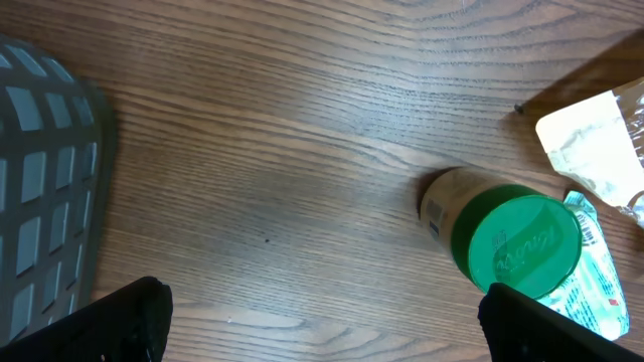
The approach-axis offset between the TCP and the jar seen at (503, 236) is 7.7 cm.
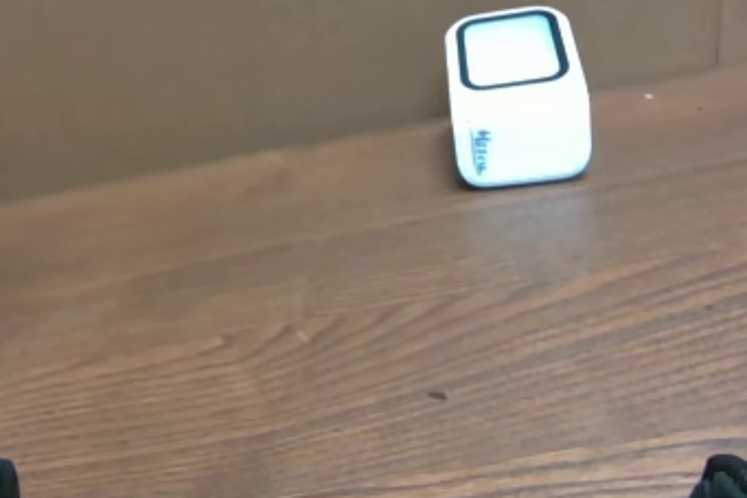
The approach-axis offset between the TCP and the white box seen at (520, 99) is 39.2 cm.
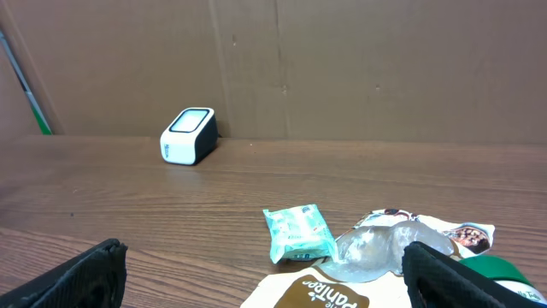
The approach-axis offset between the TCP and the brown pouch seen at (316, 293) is 9.2 cm.
